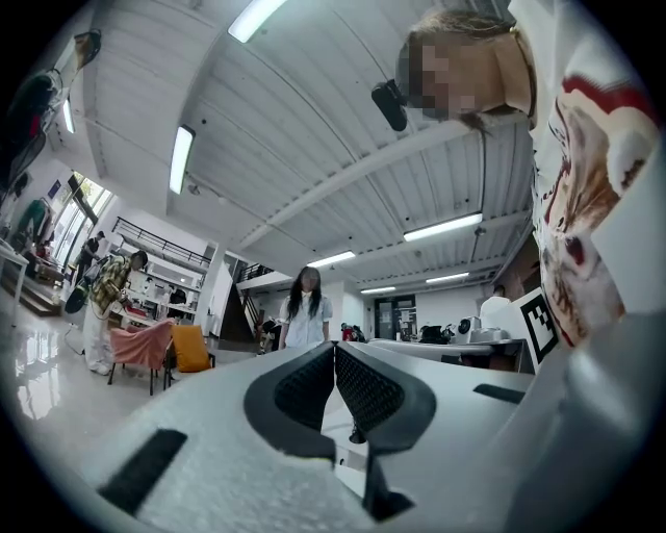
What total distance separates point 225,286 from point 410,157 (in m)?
6.468

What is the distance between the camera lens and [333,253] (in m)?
3.884

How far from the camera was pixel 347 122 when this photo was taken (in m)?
1.258

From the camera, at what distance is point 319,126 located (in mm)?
1309

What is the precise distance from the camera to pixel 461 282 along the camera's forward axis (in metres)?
4.762

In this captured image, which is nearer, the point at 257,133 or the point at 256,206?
the point at 257,133

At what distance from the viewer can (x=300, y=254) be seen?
405.8 centimetres

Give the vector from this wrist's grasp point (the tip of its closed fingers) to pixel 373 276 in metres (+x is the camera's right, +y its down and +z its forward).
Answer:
(1.293, 0.265, 5.054)

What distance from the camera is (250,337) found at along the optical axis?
547.0 cm

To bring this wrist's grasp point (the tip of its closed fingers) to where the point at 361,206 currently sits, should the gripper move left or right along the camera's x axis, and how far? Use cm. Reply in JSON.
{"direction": "right", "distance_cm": 42.6}

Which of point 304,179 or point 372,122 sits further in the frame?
point 304,179

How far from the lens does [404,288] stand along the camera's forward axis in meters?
5.334

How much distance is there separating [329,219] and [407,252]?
2.094m

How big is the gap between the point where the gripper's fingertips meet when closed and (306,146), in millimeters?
2041

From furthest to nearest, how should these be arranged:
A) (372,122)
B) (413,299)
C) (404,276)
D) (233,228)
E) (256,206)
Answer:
(413,299) > (404,276) > (233,228) > (256,206) > (372,122)

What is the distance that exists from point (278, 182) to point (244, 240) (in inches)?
80.04

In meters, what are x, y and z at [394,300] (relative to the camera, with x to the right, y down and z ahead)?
(2.404, 1.329, 5.925)

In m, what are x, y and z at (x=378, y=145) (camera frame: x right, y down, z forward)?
(0.490, -1.359, 1.459)

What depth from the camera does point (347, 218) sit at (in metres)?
2.657

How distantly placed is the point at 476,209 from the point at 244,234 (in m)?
4.651

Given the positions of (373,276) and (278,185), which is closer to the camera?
(278,185)

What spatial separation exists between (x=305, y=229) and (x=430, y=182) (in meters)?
2.291

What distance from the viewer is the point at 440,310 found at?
16.724 feet

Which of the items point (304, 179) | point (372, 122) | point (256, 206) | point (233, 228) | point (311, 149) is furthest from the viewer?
point (233, 228)

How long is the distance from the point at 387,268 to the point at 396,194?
8.884ft

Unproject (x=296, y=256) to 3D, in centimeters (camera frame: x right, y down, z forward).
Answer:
(-103.8, -28.0, 418.5)

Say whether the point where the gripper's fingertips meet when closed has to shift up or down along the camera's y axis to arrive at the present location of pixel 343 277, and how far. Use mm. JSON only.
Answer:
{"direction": "down", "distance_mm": 308}
